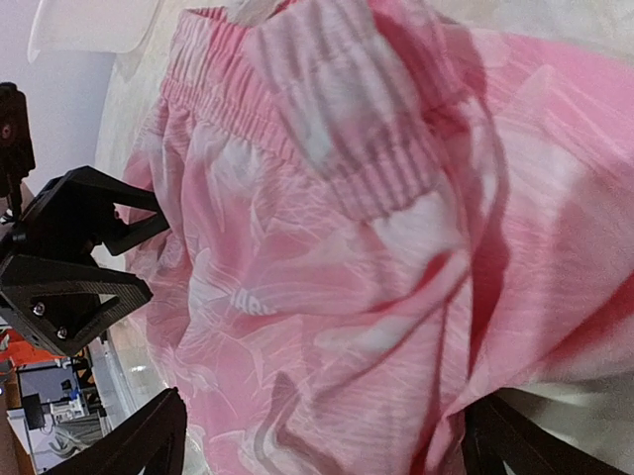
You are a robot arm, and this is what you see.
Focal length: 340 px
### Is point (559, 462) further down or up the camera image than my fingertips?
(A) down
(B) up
A

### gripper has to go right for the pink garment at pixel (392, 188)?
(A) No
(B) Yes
B

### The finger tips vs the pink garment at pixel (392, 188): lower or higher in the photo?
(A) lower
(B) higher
A

